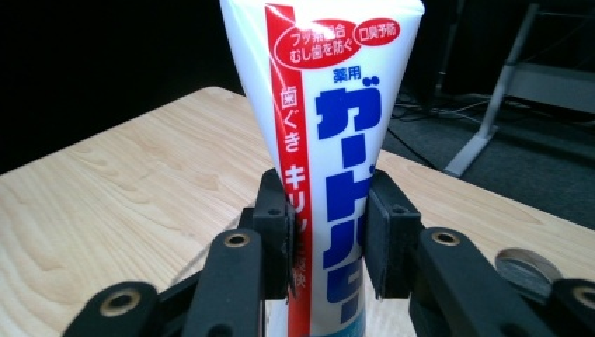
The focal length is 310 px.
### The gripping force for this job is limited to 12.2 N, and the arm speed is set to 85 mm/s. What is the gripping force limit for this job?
The gripping force limit is 12.2 N.

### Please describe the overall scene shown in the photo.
A black two-jaw gripper holds an upright white tube with red and blue Japanese lettering above a light wooden table. A round, grey object lies on the table at the right. Behind the table are a dark background, a grey floor with cables, and a metal furniture leg.

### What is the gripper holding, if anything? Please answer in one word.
Toothpaste

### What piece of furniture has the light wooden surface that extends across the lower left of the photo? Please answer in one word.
Table

### Estimate the camera's range to the toothpaste tube at <330, 141>.
0.08 m

### For this image, is the camera closer to the spot at <104, 205> or not, when compared with the spot at <277, 41>? True or false?
false

